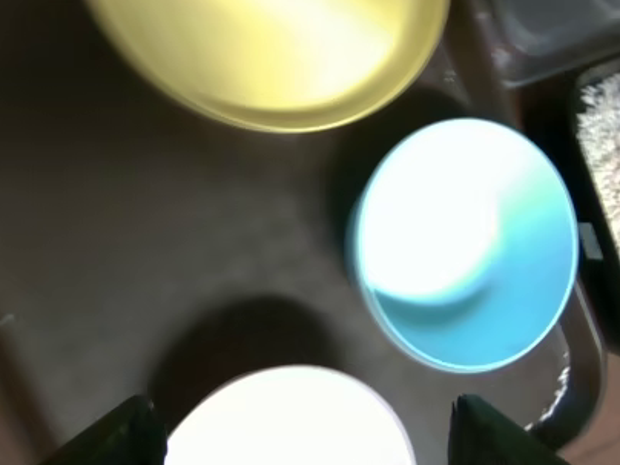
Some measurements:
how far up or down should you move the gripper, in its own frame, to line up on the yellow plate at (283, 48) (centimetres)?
Up 5.1 cm
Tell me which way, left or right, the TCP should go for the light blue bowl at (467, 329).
Right
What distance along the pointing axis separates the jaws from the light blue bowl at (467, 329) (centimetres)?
Around 15.0 cm
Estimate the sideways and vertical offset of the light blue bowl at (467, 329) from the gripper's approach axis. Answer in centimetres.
Right 9.1 cm; down 8.5 cm
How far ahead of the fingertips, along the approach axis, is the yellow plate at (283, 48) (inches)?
Around 8.1 in
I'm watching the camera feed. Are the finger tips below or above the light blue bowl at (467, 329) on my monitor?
Below
